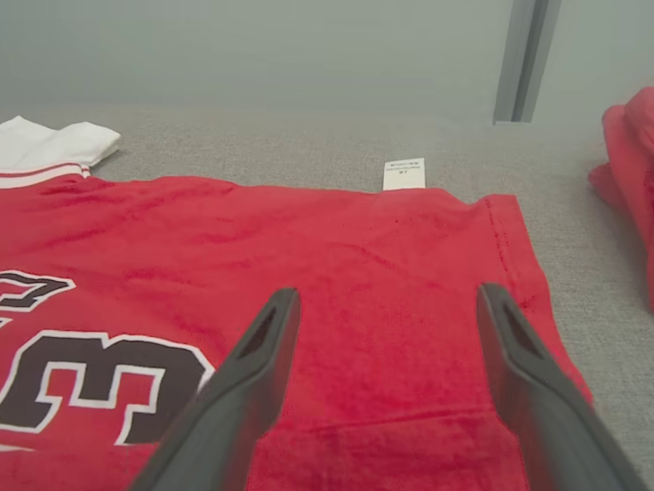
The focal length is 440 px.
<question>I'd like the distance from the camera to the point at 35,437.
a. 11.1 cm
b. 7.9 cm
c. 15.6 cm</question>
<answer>c.</answer>
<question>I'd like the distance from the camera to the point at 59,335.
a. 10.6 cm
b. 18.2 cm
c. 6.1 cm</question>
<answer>b.</answer>
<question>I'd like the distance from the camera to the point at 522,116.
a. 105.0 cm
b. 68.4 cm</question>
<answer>b.</answer>
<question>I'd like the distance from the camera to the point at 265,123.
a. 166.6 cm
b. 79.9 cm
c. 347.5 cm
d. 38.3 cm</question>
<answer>d.</answer>
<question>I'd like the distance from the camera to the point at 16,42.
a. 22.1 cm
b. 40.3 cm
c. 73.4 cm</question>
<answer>c.</answer>
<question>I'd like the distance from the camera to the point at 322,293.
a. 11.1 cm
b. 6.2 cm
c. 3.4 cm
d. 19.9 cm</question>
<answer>d.</answer>
